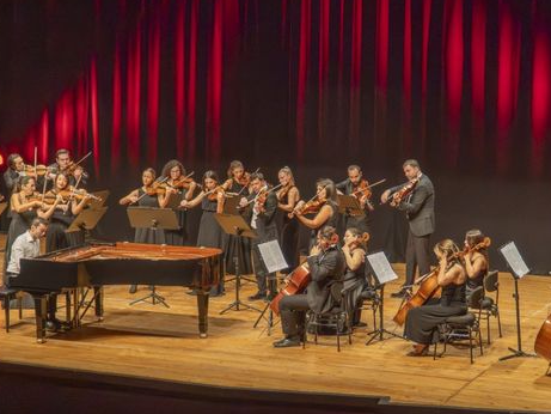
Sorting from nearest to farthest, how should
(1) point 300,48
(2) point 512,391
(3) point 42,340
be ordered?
(2) point 512,391
(3) point 42,340
(1) point 300,48

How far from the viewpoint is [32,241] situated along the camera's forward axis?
11.9 meters

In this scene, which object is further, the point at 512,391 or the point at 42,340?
the point at 42,340

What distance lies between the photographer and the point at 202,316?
443 inches

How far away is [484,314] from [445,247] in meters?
2.32

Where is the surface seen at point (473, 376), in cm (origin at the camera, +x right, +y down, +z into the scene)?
(177, 151, 988)

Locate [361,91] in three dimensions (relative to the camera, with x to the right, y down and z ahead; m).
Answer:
(1.23, -1.65, 15.85)

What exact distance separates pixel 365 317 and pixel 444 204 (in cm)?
365

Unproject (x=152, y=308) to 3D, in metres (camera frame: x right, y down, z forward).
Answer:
(-1.44, 1.18, 12.89)

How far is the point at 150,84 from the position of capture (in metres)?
17.5

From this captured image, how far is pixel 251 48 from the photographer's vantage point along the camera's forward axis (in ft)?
54.2

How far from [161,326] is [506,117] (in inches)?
229

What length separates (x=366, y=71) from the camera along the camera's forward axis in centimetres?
1579

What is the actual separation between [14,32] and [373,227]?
23.5 ft

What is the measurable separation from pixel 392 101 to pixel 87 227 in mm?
5241

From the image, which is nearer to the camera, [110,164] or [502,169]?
[502,169]

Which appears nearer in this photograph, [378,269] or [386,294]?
[378,269]

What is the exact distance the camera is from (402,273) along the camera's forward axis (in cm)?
1517

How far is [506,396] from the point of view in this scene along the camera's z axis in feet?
30.3

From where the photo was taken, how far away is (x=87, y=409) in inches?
251

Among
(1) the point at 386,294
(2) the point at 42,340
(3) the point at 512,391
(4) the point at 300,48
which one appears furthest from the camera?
(4) the point at 300,48

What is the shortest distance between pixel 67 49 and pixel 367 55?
5309 mm

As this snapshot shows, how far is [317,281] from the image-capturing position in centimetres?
1069
